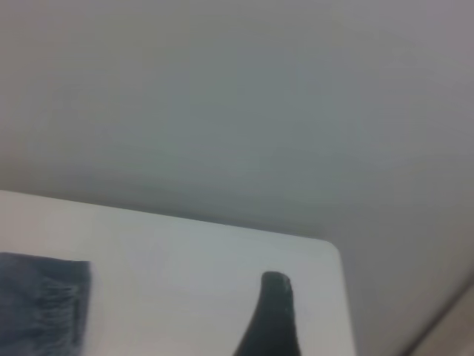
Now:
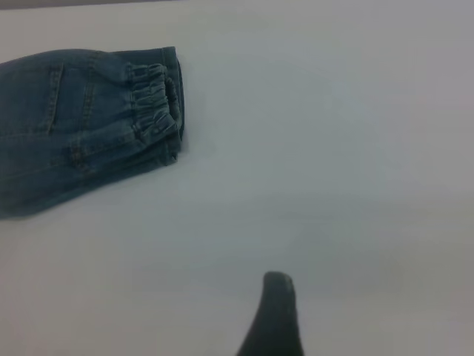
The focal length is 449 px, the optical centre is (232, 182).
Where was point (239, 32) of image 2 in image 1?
[150, 254]
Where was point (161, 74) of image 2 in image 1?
[72, 297]
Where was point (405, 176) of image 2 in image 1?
out of view
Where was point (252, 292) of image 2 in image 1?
out of view
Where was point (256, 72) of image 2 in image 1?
[157, 299]
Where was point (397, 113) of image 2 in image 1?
out of view
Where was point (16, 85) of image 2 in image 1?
out of view
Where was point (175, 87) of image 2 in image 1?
[83, 306]
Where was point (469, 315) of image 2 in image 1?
out of view
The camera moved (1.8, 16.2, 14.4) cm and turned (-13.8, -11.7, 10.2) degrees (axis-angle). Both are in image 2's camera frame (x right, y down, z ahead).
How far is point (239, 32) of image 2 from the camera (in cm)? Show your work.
In image 1: (150, 254)
Lens distortion: small
Without the rotation = (150, 254) rotated by (13.8, 11.7, -10.2) degrees = (247, 150)
Shift in y = 150 - 32 = 118 px
Pixels from centre = 150 - 182 = -32 px
Depth = (focal length · move down - pixels from centre · move ahead) / shift = (449 · 16.2 - (-32) · 14.4) / 118 = (7273.8 - (-460.8)) / 118 = 7734.6 / 118 = 65.5 cm
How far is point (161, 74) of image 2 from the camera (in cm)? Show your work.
In image 1: (72, 297)
Lens distortion: small
Without the rotation = (72, 297) rotated by (13.8, 11.7, -10.2) degrees = (185, 200)
Shift in y = 200 - 74 = 126 px
Pixels from centre = 200 - 182 = 18 px
Depth = (focal length · move down - pixels from centre · move ahead) / shift = (449 · 16.2 - 18 · 14.4) / 126 = (7273.8 - 259.2) / 126 = 7014.6 / 126 = 55.7 cm
